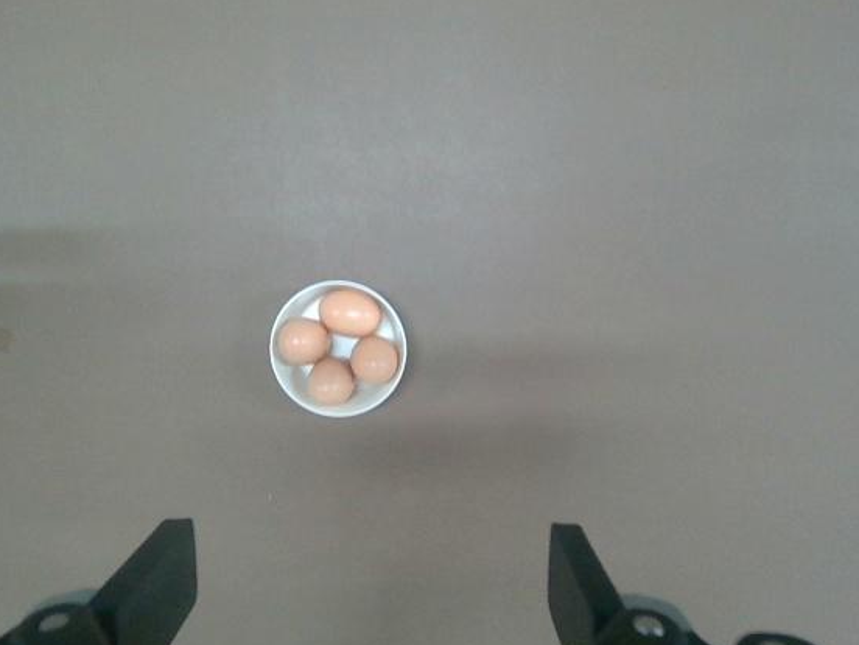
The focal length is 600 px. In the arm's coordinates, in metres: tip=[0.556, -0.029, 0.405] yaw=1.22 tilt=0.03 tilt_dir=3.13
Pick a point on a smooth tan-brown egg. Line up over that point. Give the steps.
Smooth tan-brown egg: at (374, 354)
Going straight down, the gripper lands at: (405, 349)
Offset right in the image ≈ -0.028 m
Offset up in the image ≈ -0.003 m
Image right, in the arm's axes = (cos(yaw), sin(yaw)) = (cos(1.22), sin(1.22)) = (0.344, 0.939)
Image up, in the arm's axes = (-sin(yaw), cos(yaw)) = (-0.939, 0.344)
Move = offset right · image right + offset up · image up = -0.028 · (0.344, 0.939) + (-0.003) · (-0.939, 0.344) = (-0.007, -0.027) m
Goal = tip + move = (0.556, -0.029) + (-0.007, -0.027) = (0.549, -0.056) m
Length of the move = √((-0.007)² + (-0.027)²) = 0.028 m
Already lined up (within 0.02 m)? 0.028 ≥ 0.02, so no
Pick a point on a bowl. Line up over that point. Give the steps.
Bowl: at (371, 394)
Going straight down, the gripper lands at: (405, 349)
Offset right in the image ≈ -0.032 m
Offset up in the image ≈ -0.041 m
Image right, in the arm's axes = (cos(yaw), sin(yaw)) = (cos(1.22), sin(1.22)) = (0.344, 0.939)
Image up, in the arm's axes = (-sin(yaw), cos(yaw)) = (-0.939, 0.344)
Move = offset right · image right + offset up · image up = -0.032 · (0.344, 0.939) + (-0.041) · (-0.939, 0.344) = (0.027, -0.044) m
Goal = tip + move = (0.556, -0.029) + (0.027, -0.044) = (0.583, -0.073) m
Length of the move = √(0.027² + (-0.044)²) = 0.052 m
Already lined up (within 0.02 m)? 0.052 ≥ 0.02, so no
